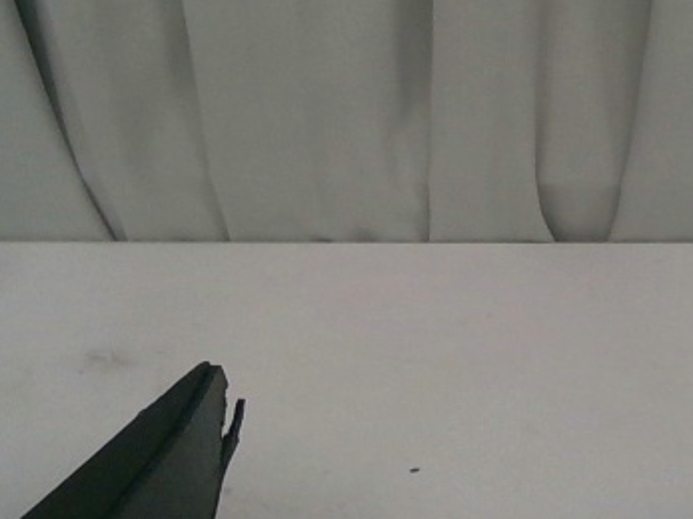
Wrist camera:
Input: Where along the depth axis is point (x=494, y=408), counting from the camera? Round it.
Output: 45 cm
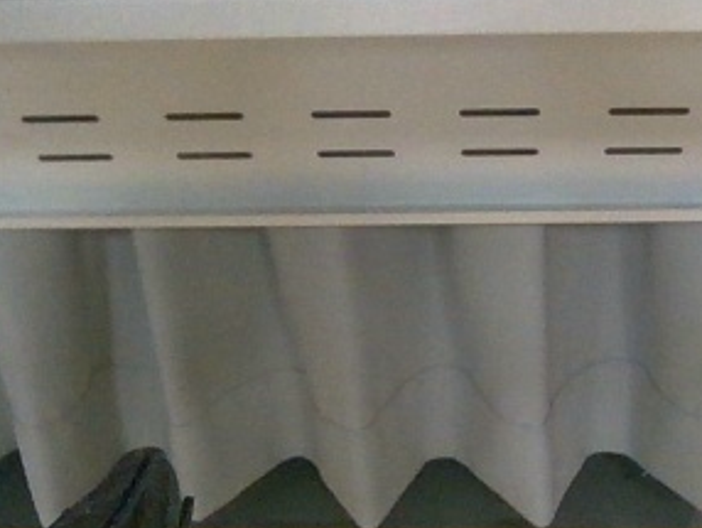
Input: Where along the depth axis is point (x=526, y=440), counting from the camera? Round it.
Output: 76 cm
